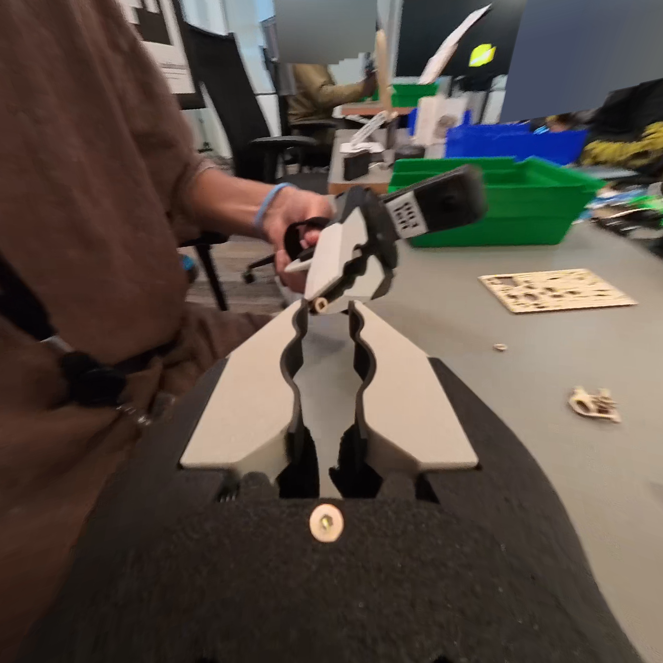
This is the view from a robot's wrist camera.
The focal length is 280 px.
### What's the depth to the spot at pixel (54, 262)?
approx. 191 mm

### i need the depth for the spot at pixel (354, 564)
approx. 45 mm

### From where the camera sits, does the spot at pixel (645, 537) lie nearer than the spot at pixel (380, 132)? Yes or no?
yes

### Say the depth of the spot at pixel (433, 343).
approx. 317 mm

